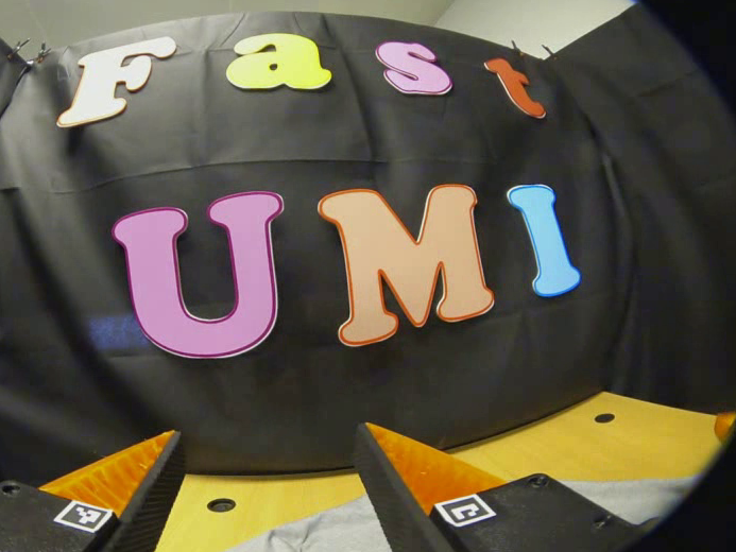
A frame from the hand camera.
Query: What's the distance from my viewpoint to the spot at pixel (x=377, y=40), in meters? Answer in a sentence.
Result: From the lens, the spot at pixel (x=377, y=40) is about 0.757 meters away.
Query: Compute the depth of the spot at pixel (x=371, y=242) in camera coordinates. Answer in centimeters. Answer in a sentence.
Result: The z-distance from the camera to the spot at pixel (x=371, y=242) is 62.5 centimeters.
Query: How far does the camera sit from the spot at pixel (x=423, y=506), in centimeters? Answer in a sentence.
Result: The spot at pixel (x=423, y=506) sits 8.0 centimeters from the camera.
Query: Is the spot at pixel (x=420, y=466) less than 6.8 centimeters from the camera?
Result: nope
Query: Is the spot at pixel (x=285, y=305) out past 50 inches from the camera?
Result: nope
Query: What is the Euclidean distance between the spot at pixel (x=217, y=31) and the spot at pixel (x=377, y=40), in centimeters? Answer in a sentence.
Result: Going straight from the spot at pixel (x=217, y=31) to the spot at pixel (x=377, y=40) covers 44.6 centimeters.
